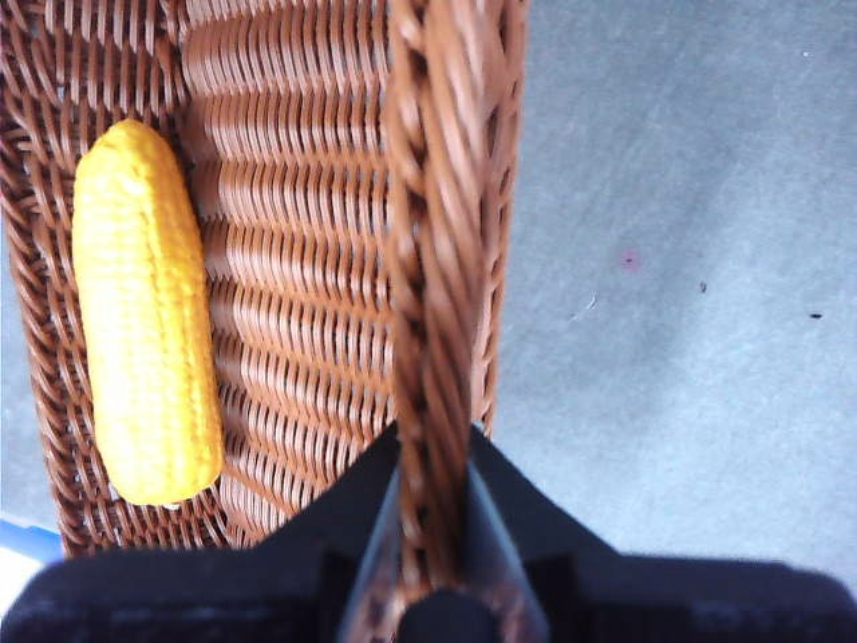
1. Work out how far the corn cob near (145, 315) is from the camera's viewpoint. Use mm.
I'd estimate 212 mm.
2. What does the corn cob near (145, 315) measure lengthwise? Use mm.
Estimated 141 mm.
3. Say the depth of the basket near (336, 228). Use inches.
Estimated at 7.4 in.
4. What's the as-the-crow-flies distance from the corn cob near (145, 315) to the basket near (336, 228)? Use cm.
Roughly 7.9 cm.
